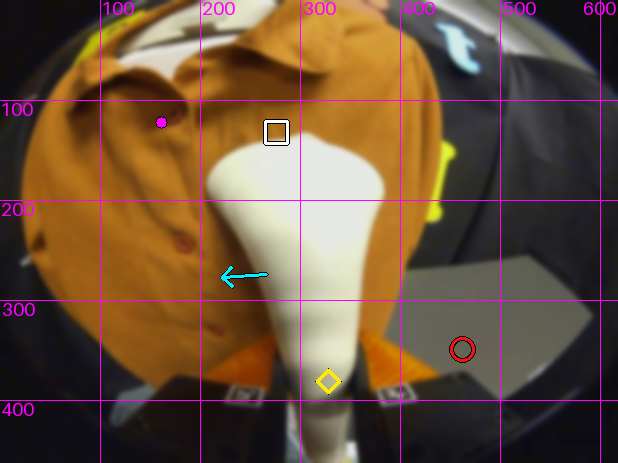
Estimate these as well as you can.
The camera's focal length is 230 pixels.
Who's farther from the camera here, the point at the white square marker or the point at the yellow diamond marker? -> point at the white square marker
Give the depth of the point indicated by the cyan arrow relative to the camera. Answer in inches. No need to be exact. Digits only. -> 6
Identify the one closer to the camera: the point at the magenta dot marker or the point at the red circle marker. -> point at the magenta dot marker
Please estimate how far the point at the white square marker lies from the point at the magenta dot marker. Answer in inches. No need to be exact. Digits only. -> 3
